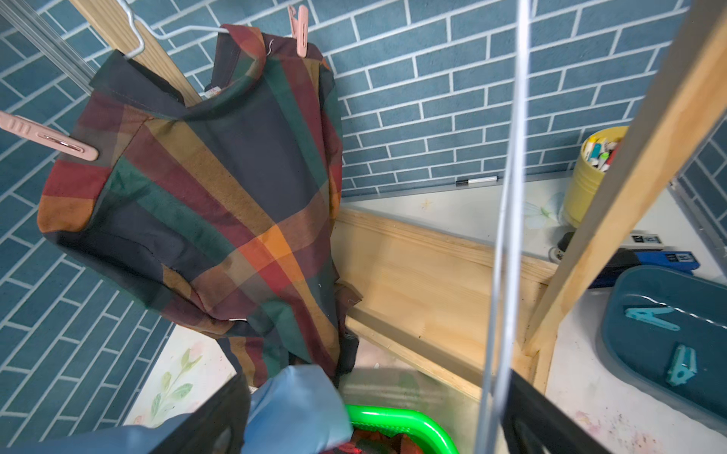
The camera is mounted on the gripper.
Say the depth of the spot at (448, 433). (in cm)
38.5cm
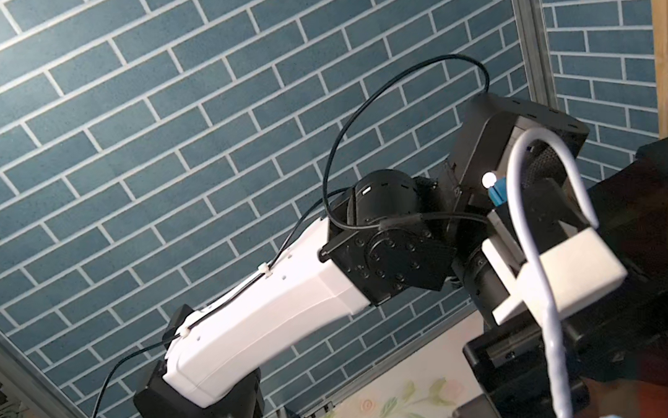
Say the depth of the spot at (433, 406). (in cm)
73.6cm
